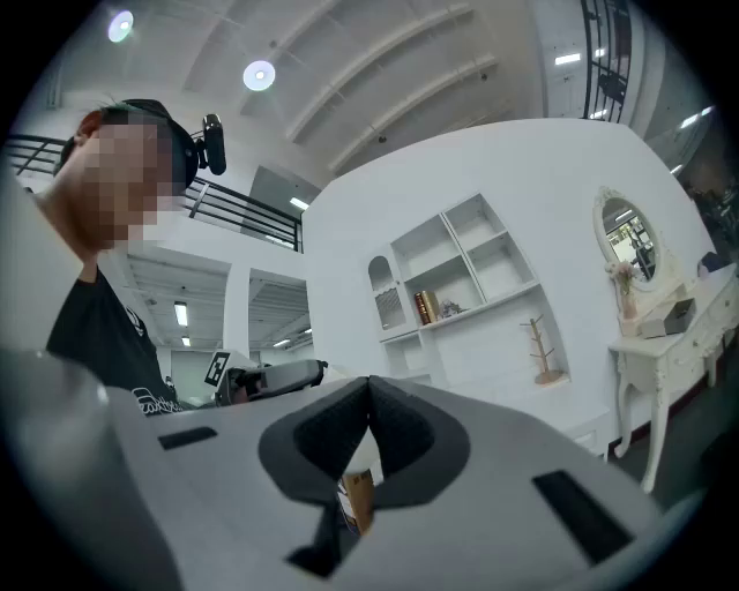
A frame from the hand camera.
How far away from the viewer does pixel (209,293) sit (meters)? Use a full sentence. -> From the viewpoint of this photo, pixel (209,293) is 1.897 meters away.
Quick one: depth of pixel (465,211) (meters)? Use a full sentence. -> The camera depth at pixel (465,211) is 1.001 meters.
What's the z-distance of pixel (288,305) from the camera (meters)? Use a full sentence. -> The distance from the camera to pixel (288,305) is 3.102 meters.
